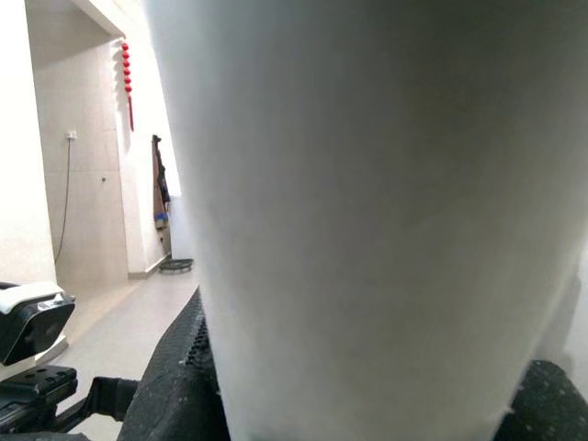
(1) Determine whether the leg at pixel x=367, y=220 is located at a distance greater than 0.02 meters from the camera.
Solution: yes
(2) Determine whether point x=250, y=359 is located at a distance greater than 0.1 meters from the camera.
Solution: no
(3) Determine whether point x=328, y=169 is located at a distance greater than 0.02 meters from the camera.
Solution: yes
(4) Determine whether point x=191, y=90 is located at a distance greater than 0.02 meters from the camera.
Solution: yes
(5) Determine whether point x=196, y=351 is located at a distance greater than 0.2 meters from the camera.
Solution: no
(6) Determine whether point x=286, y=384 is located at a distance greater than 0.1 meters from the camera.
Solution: no
